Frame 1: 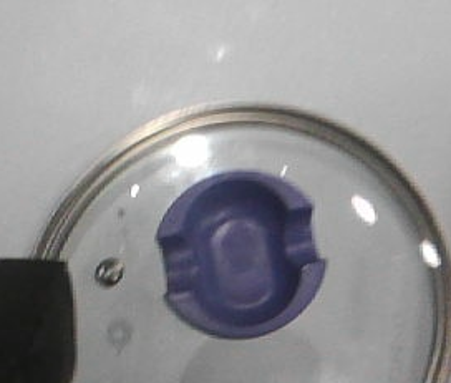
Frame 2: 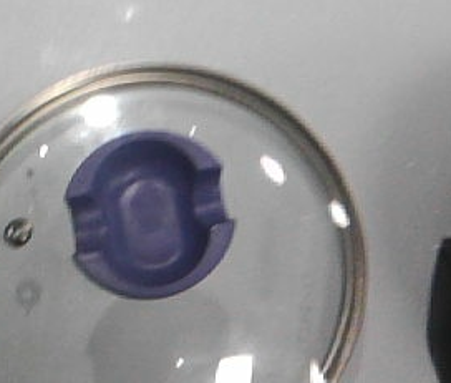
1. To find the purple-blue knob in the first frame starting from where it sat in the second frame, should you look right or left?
right
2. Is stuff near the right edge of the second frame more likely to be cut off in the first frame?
yes
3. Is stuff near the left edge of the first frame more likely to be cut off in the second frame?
yes
